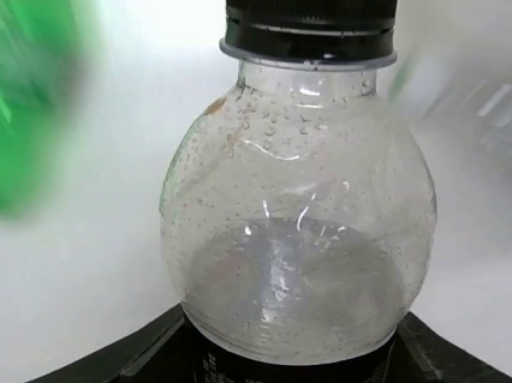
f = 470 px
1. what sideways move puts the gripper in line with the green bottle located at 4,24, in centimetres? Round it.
Left: 13 cm
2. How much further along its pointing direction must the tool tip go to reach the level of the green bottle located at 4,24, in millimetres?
About 124 mm
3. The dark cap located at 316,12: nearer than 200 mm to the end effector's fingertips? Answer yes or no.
Yes
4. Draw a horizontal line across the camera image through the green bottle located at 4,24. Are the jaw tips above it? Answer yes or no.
No
